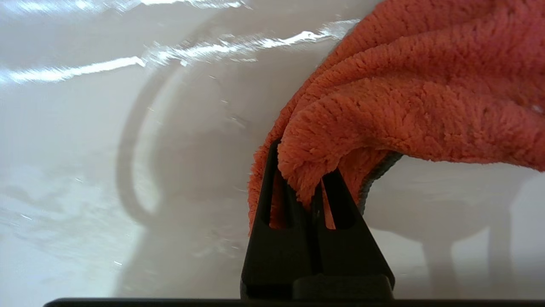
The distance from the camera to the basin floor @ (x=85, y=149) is 0.153m.
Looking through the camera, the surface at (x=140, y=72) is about 0.143m away.
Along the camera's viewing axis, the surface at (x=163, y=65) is 0.143m out.
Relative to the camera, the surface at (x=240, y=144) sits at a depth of 0.152m.
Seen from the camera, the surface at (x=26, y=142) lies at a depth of 0.152m.
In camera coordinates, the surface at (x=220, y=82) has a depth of 0.145m.
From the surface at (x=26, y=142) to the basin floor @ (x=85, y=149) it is 0.033m.
